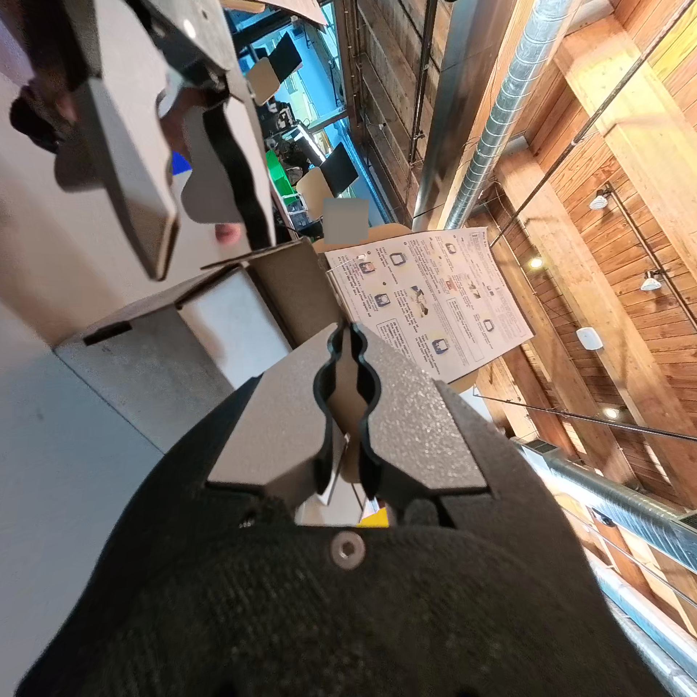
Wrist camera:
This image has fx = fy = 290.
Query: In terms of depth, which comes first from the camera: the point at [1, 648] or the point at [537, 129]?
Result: the point at [1, 648]
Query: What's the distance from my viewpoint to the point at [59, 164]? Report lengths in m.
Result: 0.12 m
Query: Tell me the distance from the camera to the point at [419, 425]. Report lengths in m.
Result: 0.08 m
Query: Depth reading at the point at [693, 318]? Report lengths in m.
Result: 2.41 m
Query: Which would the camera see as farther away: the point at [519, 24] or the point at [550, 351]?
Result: the point at [550, 351]
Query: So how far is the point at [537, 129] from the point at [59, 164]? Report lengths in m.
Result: 4.33 m
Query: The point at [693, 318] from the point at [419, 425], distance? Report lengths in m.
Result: 3.67 m
